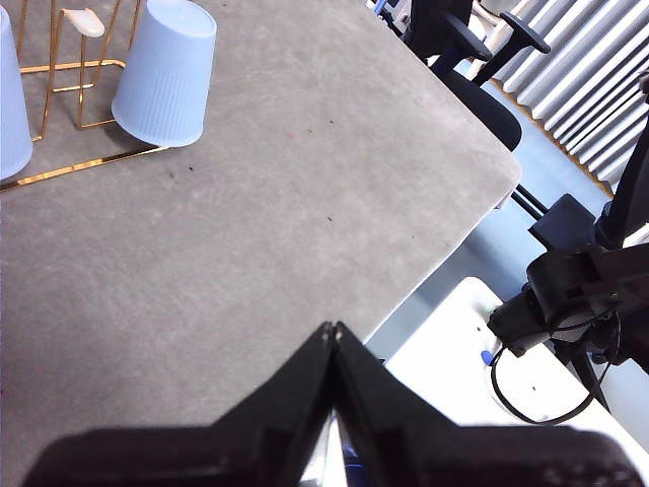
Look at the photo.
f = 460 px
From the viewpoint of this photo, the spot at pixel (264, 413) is 8 cm away.
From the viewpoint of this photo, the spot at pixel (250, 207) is 50 cm away.
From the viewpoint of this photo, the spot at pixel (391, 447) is 6 cm away.
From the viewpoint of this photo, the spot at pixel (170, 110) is 41 cm away.
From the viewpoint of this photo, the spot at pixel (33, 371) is 32 cm away.
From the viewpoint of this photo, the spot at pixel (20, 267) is 35 cm away.
